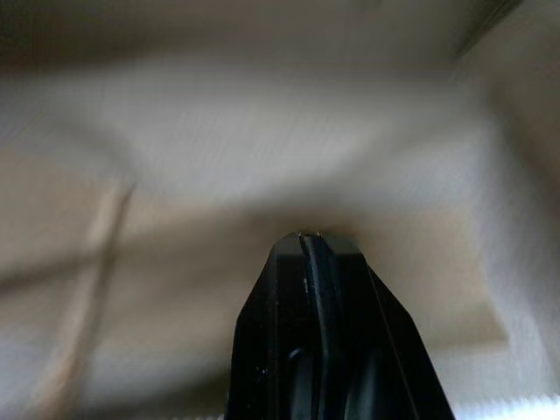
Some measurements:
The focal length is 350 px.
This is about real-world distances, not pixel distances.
From the point at (204, 226) to the point at (492, 295) it is 83 mm.
When the point at (361, 311) and the point at (492, 295) are compared by camera distance, the farther is the point at (492, 295).
distance from the point at (382, 315) to the point at (123, 234) is roughly 71 mm
The range from the camera to the point at (204, 226) is 99 mm.
From the point at (335, 318) to the point at (361, 311) it is 5 mm.
